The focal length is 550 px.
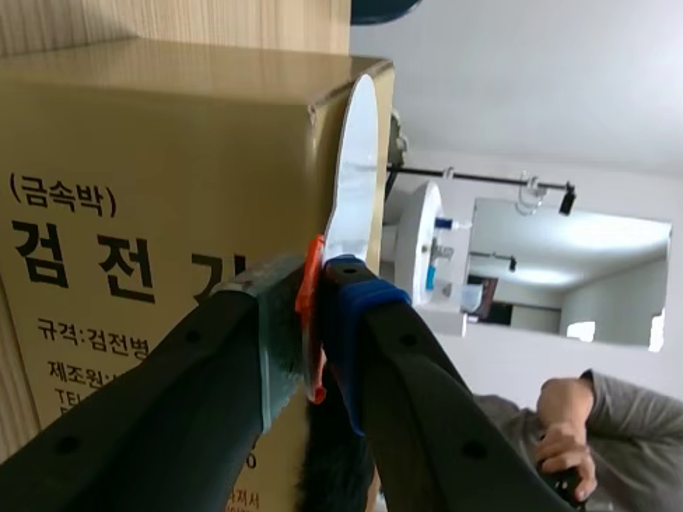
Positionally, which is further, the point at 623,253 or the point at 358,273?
the point at 623,253

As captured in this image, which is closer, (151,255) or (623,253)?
(151,255)

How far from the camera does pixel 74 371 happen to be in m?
0.179

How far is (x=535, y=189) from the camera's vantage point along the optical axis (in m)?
1.945

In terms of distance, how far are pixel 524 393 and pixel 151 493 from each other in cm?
254.6

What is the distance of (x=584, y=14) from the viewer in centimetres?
147.0

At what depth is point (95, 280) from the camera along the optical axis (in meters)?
0.160

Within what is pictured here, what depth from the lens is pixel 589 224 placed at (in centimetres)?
249.0

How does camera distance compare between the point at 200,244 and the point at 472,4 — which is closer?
the point at 200,244

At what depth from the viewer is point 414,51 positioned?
5.941 ft

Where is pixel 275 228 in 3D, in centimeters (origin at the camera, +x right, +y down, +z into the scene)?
(-1.6, -0.7, 13.5)

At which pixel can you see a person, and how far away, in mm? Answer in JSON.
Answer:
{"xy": [640, 445], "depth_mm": 920}

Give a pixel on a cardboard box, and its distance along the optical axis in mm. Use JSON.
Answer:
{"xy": [123, 206], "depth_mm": 146}

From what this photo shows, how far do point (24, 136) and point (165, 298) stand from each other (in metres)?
0.056

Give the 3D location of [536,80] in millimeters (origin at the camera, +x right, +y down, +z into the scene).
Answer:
(670, -603, 1841)

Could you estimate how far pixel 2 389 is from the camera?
0.181m

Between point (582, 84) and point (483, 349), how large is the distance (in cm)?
121.7

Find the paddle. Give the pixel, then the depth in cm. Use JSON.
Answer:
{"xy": [357, 164], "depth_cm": 14.9}

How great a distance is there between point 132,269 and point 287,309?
0.064 meters

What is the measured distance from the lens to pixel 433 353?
0.088m
